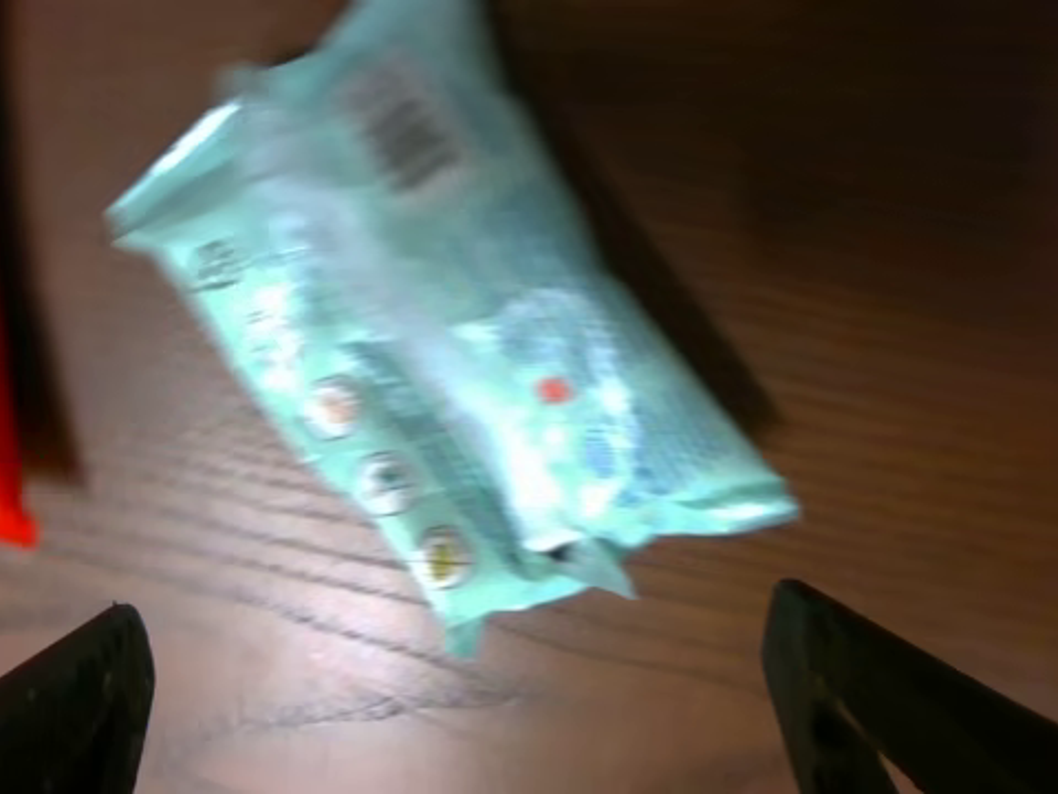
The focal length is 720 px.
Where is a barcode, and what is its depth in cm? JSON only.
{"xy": [417, 153], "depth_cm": 12.7}
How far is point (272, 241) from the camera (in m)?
0.13
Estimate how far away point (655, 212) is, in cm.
15.0
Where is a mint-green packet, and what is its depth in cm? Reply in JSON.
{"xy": [353, 219], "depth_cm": 13.2}
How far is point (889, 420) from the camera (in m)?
0.16
